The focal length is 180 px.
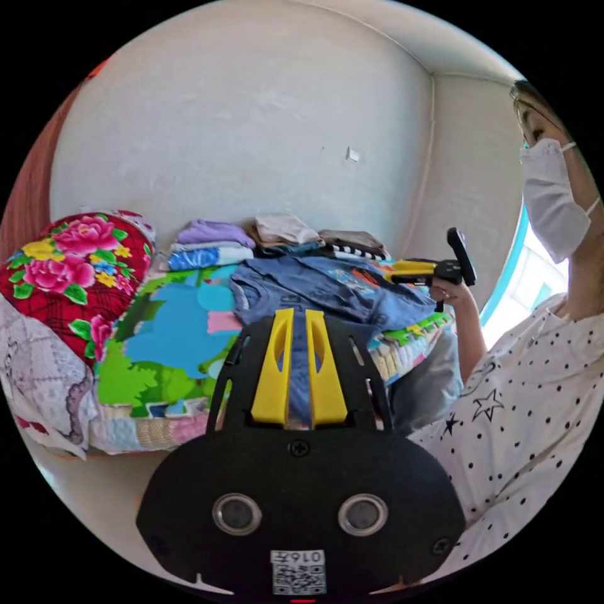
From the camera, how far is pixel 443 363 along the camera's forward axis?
0.513 meters

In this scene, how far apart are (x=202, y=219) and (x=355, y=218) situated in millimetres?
1235

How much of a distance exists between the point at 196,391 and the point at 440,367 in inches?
29.11

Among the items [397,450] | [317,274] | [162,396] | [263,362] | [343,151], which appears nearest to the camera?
[397,450]

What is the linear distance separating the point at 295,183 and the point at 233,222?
0.500m

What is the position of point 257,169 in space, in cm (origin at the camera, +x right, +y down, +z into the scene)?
(-29.1, -86.8, 89.9)

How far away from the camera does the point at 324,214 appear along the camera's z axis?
4.238 feet

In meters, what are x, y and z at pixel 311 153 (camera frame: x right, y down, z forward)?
(0.054, -1.074, 0.961)

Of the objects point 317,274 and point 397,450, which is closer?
point 397,450

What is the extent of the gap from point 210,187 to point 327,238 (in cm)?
79.2

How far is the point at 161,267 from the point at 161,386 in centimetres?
64.7

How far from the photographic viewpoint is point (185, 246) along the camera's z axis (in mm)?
688

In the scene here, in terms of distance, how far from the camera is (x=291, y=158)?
3.072ft

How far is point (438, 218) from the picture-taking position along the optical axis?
152.3 cm

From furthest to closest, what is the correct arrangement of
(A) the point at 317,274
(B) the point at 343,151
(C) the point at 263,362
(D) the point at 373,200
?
(D) the point at 373,200
(B) the point at 343,151
(A) the point at 317,274
(C) the point at 263,362

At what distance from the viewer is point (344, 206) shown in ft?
4.336

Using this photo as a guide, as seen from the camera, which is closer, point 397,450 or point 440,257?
point 397,450

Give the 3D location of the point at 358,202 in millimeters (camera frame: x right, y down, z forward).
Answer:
(482, -923, 1358)

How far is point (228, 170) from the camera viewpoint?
0.829 meters

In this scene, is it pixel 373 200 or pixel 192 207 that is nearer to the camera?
pixel 192 207

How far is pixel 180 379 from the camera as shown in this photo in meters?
0.297

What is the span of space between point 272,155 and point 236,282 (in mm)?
901

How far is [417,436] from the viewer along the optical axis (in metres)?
0.326
